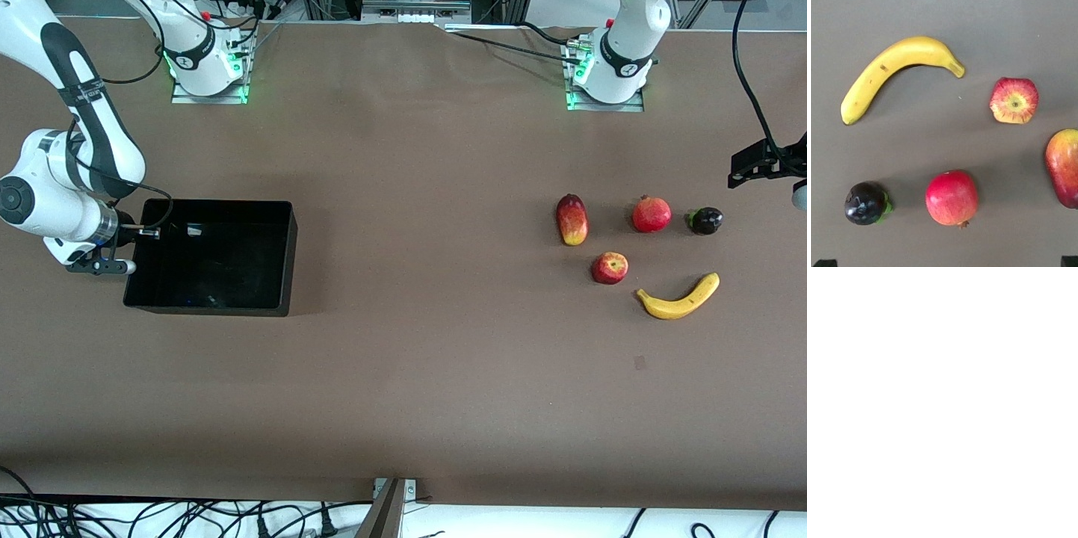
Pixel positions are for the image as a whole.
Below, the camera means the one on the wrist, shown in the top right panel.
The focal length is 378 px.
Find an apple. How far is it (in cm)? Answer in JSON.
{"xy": [1013, 100], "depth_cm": 50.2}
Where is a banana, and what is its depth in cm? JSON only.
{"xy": [888, 61], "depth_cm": 50.9}
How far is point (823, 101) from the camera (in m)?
0.56
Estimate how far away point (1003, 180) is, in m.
0.59
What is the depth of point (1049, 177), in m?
0.59
